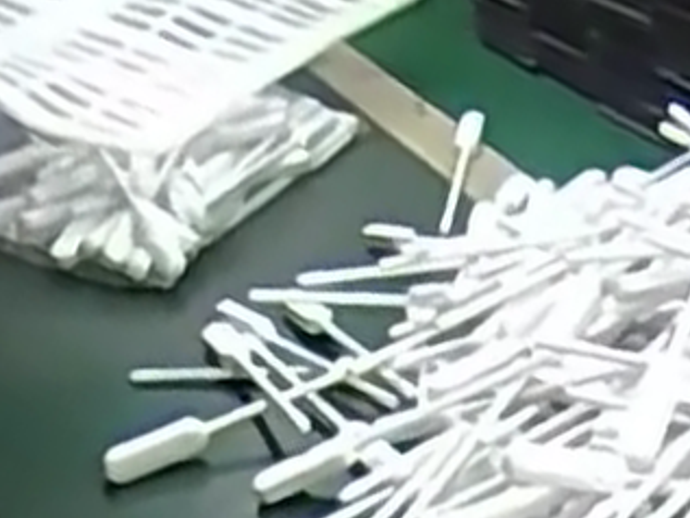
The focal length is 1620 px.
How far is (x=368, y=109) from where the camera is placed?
1013mm

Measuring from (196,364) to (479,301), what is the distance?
15.2 centimetres

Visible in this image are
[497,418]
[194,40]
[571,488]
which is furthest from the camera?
[194,40]

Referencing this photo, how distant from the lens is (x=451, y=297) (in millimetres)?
720

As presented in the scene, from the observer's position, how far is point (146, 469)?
0.700 metres

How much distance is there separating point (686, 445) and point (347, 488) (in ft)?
0.479

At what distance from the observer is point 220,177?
2.958 ft

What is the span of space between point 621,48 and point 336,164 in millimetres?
180

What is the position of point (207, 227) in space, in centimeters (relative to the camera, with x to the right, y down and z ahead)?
(-7.2, -1.7, 87.4)

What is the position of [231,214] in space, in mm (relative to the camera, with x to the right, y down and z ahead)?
(-62, -24, 906)

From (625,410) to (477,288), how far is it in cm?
12.5

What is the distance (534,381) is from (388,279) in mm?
101

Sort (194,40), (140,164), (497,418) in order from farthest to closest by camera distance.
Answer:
(194,40) → (140,164) → (497,418)

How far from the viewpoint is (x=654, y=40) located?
0.904 m

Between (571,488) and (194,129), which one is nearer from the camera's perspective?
(571,488)

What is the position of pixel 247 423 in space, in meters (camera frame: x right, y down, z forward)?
(-0.042, 0.071, 0.710)

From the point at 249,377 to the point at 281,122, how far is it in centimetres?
23.9

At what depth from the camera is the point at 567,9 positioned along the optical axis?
0.990m

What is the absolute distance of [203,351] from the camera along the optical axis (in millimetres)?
786

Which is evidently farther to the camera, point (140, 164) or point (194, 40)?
point (194, 40)

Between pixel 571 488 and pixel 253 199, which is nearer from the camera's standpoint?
pixel 571 488

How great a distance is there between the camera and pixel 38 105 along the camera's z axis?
35.34 inches

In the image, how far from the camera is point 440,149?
3.145 ft
